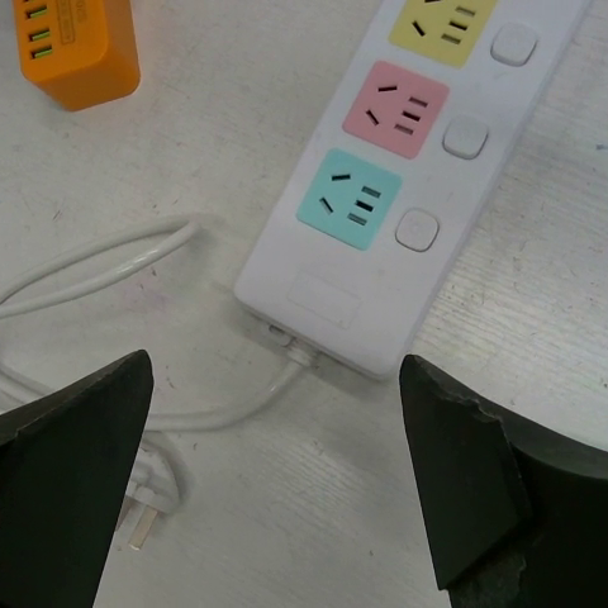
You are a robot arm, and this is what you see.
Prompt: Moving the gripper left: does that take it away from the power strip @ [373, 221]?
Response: Yes.

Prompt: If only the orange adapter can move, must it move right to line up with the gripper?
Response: Yes.

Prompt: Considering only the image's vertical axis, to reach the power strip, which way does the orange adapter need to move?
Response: down

